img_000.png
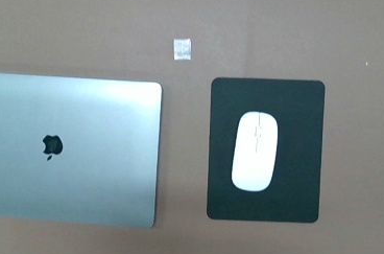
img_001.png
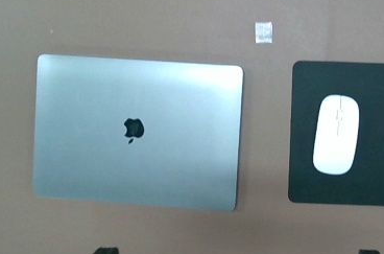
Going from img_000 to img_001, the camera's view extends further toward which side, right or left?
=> left
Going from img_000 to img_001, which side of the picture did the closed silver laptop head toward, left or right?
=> right
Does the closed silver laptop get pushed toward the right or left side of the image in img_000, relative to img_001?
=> left
